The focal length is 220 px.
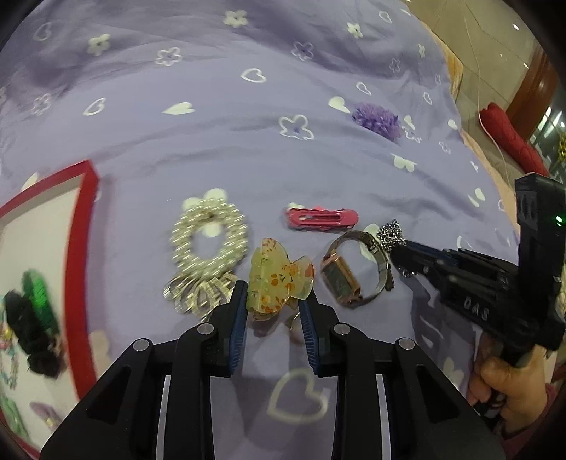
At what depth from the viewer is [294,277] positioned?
11.3 centimetres

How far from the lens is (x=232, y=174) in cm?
18.6

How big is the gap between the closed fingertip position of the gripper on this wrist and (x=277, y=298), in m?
0.026

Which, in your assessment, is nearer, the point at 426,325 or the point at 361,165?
the point at 426,325

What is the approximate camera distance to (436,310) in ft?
0.491

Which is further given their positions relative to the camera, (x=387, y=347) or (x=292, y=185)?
(x=292, y=185)

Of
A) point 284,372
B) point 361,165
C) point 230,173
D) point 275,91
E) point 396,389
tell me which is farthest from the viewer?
point 275,91

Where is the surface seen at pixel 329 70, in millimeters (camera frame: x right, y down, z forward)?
(113, -322, 337)

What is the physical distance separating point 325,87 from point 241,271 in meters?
0.335

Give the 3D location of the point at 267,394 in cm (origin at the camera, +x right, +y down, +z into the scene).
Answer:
(-0.3, 9.9, 10.8)

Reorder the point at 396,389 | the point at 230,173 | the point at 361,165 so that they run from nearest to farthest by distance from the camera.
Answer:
the point at 396,389 < the point at 230,173 < the point at 361,165

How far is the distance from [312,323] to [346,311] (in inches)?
2.98

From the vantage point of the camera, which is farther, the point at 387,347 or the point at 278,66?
the point at 278,66

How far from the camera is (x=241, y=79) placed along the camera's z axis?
268 mm

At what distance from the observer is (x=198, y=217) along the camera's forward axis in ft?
0.518

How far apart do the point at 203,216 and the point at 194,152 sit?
0.244ft

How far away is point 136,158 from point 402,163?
30.5 cm

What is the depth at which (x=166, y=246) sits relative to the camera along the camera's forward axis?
149 millimetres

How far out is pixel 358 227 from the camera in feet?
0.603

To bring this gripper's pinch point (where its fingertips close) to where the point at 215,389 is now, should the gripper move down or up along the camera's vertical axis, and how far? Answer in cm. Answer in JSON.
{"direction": "down", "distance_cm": 6.1}

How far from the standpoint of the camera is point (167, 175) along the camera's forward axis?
0.176 m

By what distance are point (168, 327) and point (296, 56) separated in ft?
1.479

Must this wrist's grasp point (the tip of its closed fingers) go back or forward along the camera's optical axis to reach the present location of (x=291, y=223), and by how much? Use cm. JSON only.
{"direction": "forward", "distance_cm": 4.1}

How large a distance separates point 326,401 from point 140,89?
1.293 feet

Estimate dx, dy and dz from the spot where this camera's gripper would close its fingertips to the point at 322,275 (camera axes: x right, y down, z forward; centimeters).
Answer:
(3.6, -0.4, 2.7)

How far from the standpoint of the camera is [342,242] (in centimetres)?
17.5

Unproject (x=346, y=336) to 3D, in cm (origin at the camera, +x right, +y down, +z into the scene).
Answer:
(2.8, 3.9, 7.3)
